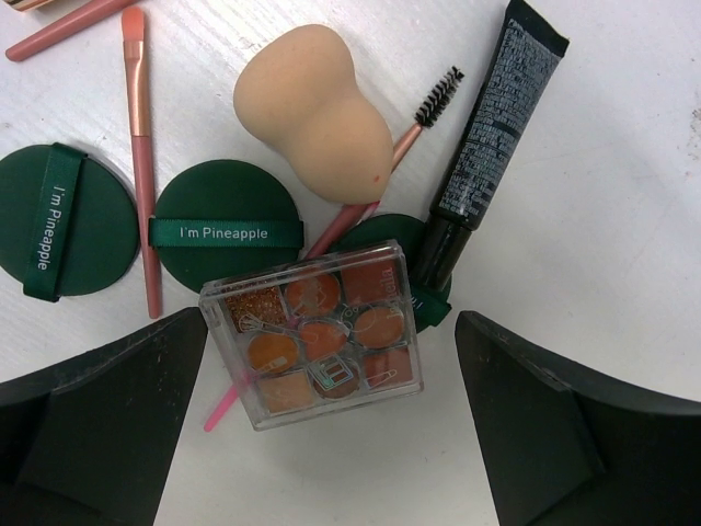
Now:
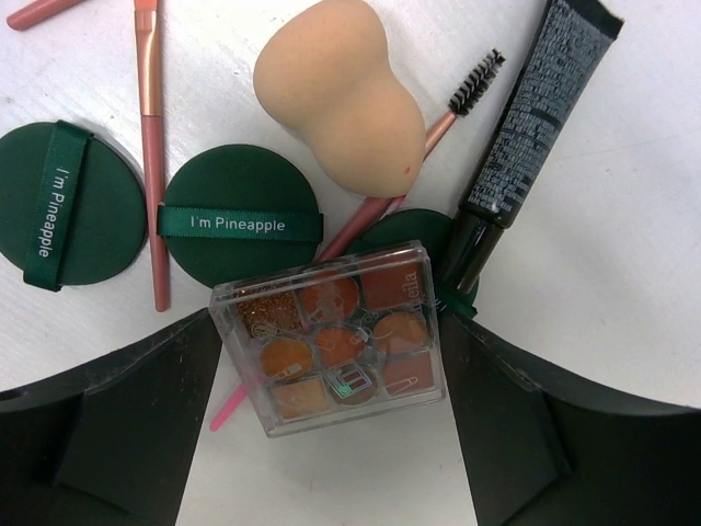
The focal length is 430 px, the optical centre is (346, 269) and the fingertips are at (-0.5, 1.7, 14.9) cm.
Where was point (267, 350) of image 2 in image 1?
[254, 343]
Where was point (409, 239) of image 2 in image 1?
[385, 239]
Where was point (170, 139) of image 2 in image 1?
[159, 157]
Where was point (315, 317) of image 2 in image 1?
[298, 311]
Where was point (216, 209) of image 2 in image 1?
[203, 220]
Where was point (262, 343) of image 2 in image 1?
[249, 337]
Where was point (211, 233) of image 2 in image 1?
[199, 243]
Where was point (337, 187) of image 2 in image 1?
[315, 197]
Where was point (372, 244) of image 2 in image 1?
[351, 247]
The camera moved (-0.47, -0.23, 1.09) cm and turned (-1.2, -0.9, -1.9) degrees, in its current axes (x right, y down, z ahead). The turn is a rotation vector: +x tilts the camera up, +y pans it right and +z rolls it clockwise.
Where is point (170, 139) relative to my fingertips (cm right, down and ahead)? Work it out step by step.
In image 1: (159, 157)
Lens distortion: small
With the camera's turn undone = (159, 157) rotated by (1.2, 0.9, 1.9) degrees = (170, 142)
Disparity in y = 142 − 139 = 3 px, too small to triangulate
Estimated depth ≈ 13.7 cm
Right of the camera = (x − centre x) × depth ÷ focal length = (170 − 346) × 13.7 ÷ 430 = -5.6 cm
Down from the camera = (y − centre y) × depth ÷ focal length = (139 − 269) × 13.7 ÷ 430 = -4.1 cm
From the fingertips = (right, down, depth) − fingertips = (-5.6, -4.1, 13.7) − (-0.5, 1.7, 14.9) = (-5.1, -5.8, -1.2) cm
Between the fingers? no
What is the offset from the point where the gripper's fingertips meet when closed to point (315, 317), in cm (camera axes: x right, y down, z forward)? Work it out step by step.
In image 1: (298, 311)
Lens distortion: too large to triangulate
Estimated depth ≈ 13.0 cm
Right of the camera = (x − centre x) × depth ÷ focal length = (315 − 346) × 13.0 ÷ 430 = -0.9 cm
Down from the camera = (y − centre y) × depth ÷ focal length = (317 − 269) × 13.0 ÷ 430 = 1.5 cm
From the fingertips = (right, down, depth) − fingertips = (-0.9, 1.5, 13.0) − (-0.5, 1.7, 14.9) = (-0.4, -0.2, -1.9) cm
Between the fingers? maybe
